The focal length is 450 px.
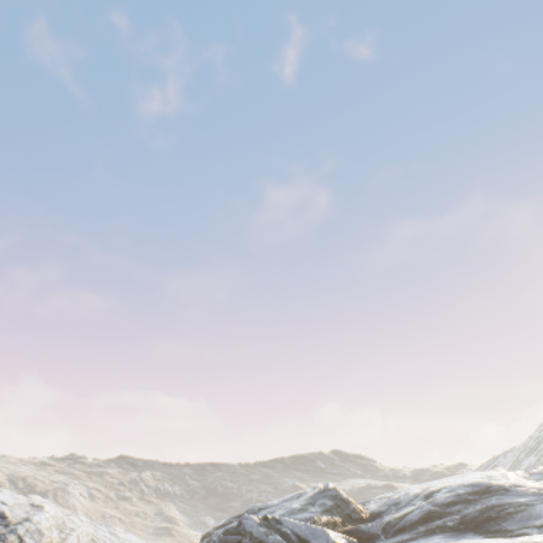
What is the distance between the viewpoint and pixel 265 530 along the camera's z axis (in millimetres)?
20244

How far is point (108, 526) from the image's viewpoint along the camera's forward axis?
27.2 meters

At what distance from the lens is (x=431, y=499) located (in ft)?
85.5

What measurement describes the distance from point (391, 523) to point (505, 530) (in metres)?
6.01

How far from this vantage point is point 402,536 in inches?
933

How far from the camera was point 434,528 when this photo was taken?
23.8 m

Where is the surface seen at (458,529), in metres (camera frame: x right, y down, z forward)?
(10.19, 14.45, 23.70)

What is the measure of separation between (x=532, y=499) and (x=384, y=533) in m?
8.51

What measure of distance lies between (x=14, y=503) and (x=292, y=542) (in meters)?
14.2

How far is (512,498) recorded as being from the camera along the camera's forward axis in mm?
25206

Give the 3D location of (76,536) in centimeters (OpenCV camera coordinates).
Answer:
(-1003, 1384, 2153)

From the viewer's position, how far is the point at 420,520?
24.6 meters

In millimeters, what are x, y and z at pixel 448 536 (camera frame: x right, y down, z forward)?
(9330, 14350, 22865)

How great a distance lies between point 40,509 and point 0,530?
3772 millimetres

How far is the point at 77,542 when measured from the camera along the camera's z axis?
21.4 meters

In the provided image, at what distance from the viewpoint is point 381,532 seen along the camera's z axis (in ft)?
83.2
